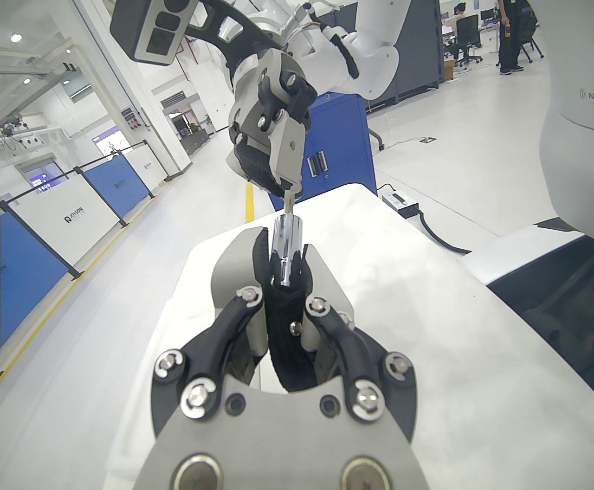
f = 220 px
the key at (288, 203)/the chrome lock at (285, 252) farther from lens - the key
estimated depth of the spot at pixel (412, 111) - 3.17m
est. distance the chrome lock at (285, 252) to the spot at pixel (124, 360) - 1.70m
distance from the key at (288, 203) to the spot at pixel (113, 126) - 7.05m
the spot at pixel (113, 126) vs the spot at pixel (124, 360) nearer - the spot at pixel (124, 360)
the spot at pixel (518, 196) range from camera - 1.24m
camera-to-spot at pixel (296, 280) distance - 0.11m
lens-to-spot at pixel (91, 347) distance - 1.54m
